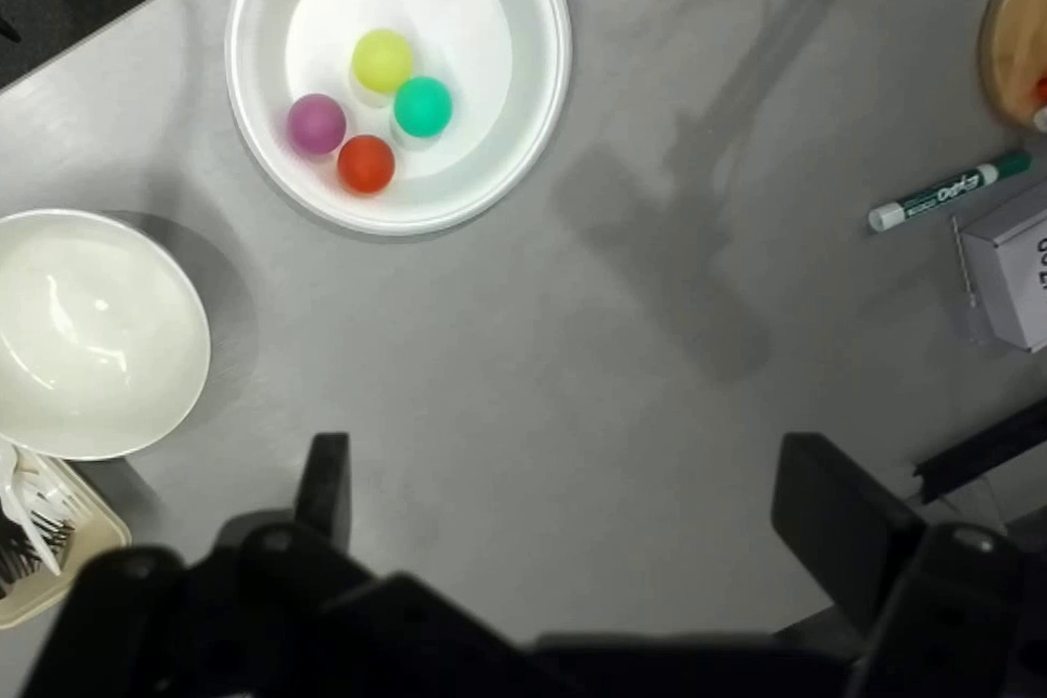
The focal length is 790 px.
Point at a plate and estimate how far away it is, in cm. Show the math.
Pixel: (468, 172)
Edges: (231, 102), (563, 102)
Size in the image = 563 - 231 = 332 px
Actual size ≈ 22.2 cm
Depth = focal length * actual size / size in the image = 790 * 22.2 / 332 = 52.8 cm
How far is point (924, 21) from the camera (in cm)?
55.8
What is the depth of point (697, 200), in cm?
59.4
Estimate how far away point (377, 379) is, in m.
0.63
